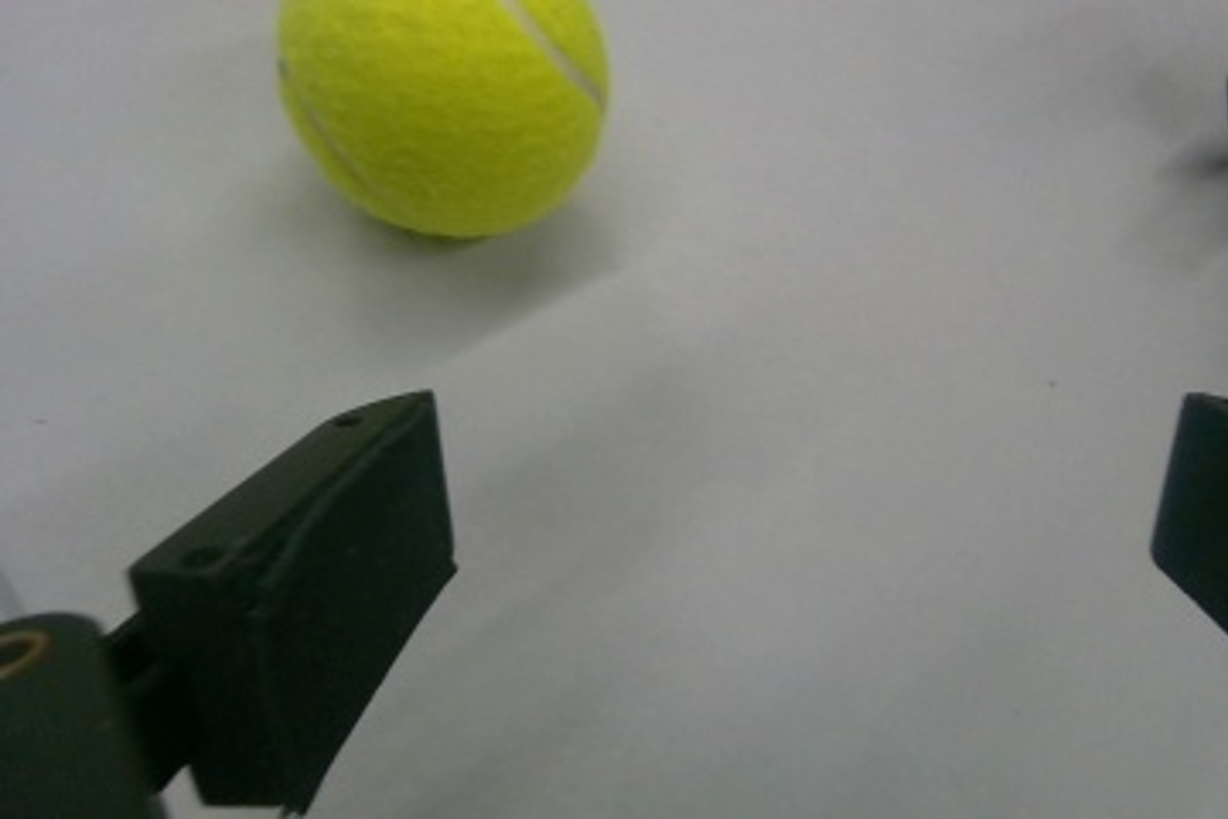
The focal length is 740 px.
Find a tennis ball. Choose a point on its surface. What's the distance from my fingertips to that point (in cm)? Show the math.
Where the fingertips would meet: at (789, 423), depth ≈ 11.2 cm
Tennis ball: at (445, 93), depth ≈ 13.3 cm
Forward = object depth - fingertip depth = 13.3 - 11.2 = 2.1 cm
Right of the fingertips ≈ -6.0 cm
Down from the fingertips ≈ -5.9 cm
Straight-line distance = √(forward² + right² + down²) = √(2.1² + (-6.0)² + (-5.9)²) = 8.7 cm
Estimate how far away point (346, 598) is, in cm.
7.1
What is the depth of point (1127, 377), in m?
0.235
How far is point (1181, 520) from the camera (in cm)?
8.9
